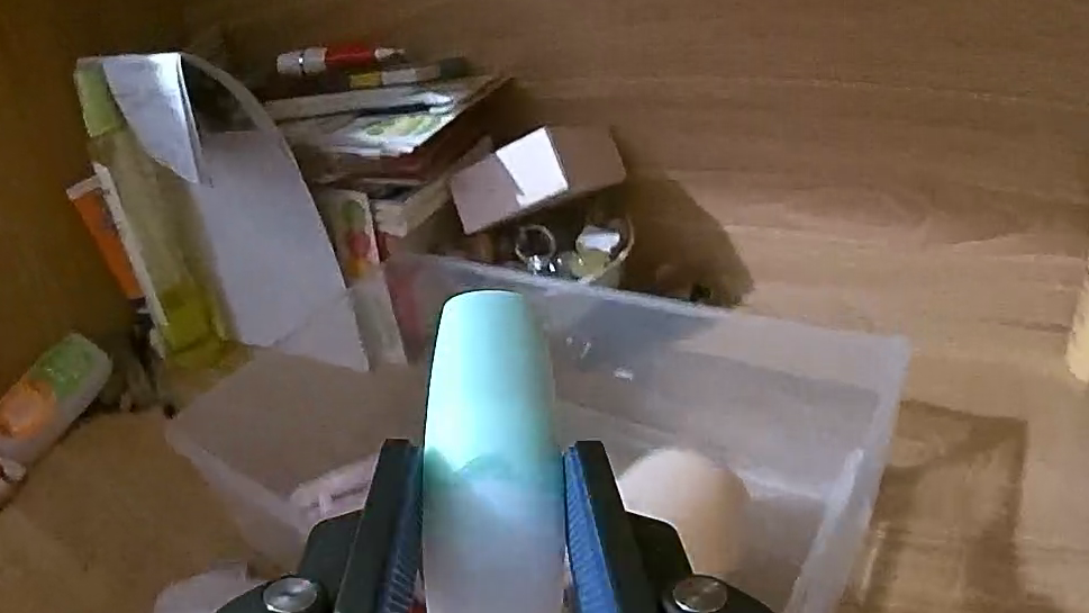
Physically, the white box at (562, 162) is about 0.093 metres in length.
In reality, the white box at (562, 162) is 0.037 metres wide.
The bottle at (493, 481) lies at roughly 0.110 metres from the camera.
